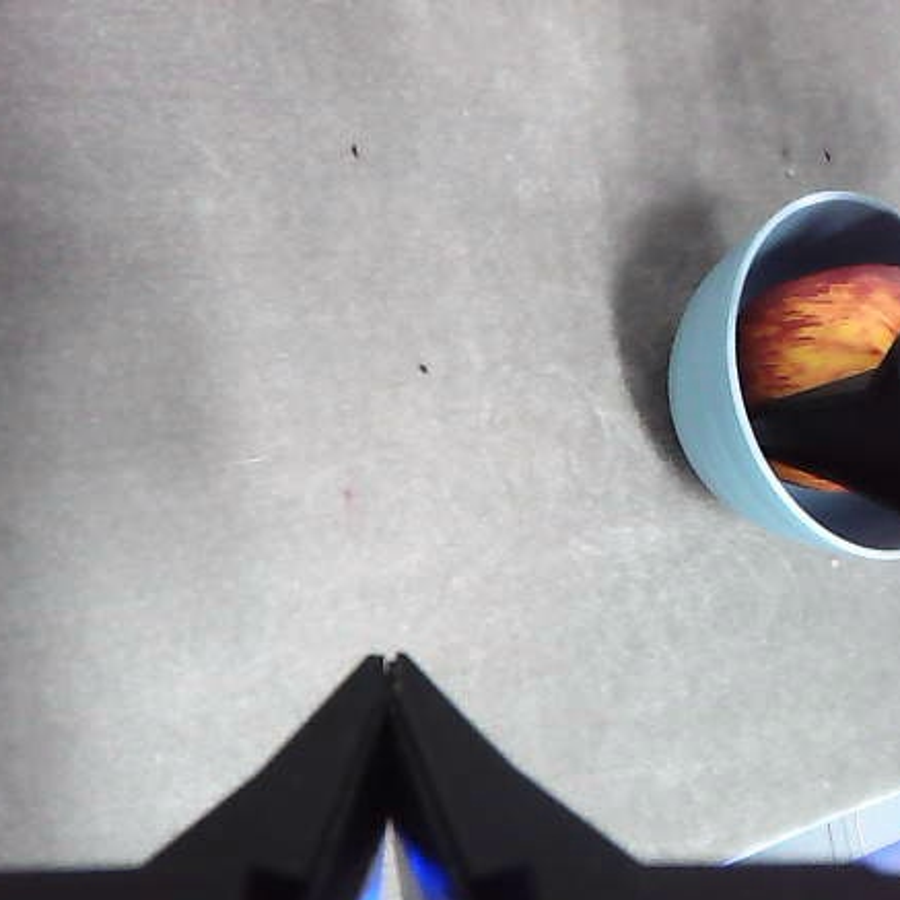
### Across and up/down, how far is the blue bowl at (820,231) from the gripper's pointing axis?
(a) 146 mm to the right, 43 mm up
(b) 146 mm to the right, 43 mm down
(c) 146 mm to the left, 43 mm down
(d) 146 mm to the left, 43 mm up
a

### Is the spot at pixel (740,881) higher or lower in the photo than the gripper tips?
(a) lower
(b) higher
a

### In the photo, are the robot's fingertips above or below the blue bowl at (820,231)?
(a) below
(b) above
a

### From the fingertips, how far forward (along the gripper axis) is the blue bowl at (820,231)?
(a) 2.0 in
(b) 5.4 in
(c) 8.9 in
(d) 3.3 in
c

